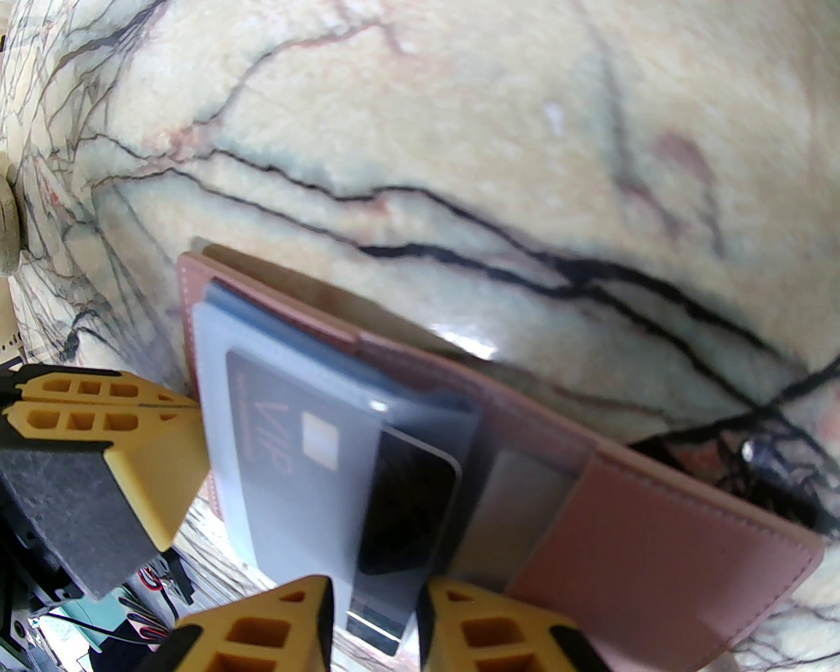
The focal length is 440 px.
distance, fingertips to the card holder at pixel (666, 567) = 59 millimetres
